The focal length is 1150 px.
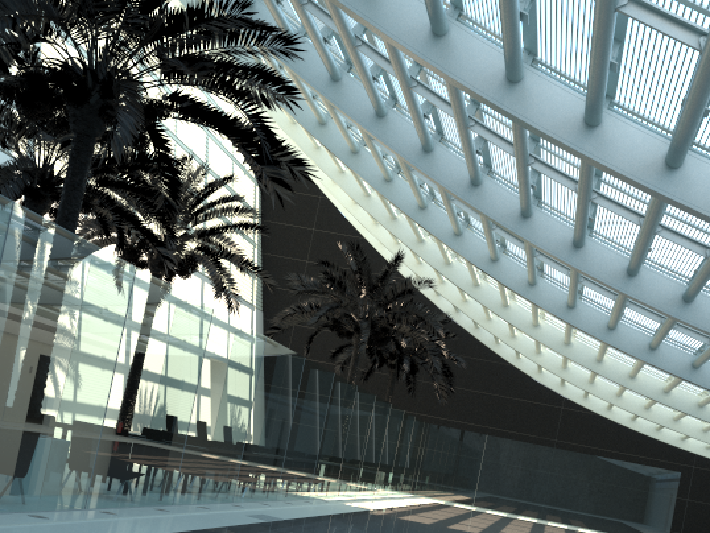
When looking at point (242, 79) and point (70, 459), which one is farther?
point (242, 79)

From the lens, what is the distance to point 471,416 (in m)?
42.4

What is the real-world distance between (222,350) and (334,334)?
27853 millimetres

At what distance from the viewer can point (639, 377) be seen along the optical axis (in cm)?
2931

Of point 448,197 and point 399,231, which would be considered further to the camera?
point 399,231

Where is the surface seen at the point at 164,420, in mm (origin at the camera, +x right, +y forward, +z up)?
(-2331, 14257, -1897)

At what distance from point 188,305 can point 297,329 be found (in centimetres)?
2976

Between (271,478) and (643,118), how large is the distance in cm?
1039

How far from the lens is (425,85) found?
15790 mm

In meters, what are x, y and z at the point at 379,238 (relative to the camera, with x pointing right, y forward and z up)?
(0.81, 37.48, 0.87)

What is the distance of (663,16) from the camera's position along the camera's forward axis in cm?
924

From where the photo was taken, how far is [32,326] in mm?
10583

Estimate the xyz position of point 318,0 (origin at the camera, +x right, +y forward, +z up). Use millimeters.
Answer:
(-482, 17043, 3728)

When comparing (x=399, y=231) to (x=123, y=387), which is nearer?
(x=123, y=387)

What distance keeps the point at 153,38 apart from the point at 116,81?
1259mm

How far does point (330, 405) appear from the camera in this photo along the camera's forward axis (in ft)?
78.2

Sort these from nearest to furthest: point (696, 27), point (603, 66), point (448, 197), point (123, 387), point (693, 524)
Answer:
point (696, 27), point (603, 66), point (123, 387), point (448, 197), point (693, 524)

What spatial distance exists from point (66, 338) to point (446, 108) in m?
6.61

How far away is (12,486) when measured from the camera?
10632mm

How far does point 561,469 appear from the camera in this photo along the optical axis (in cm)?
4023

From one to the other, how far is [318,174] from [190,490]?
23.3m

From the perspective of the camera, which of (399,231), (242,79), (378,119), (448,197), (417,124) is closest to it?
(242,79)

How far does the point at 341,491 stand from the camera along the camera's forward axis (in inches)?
1049
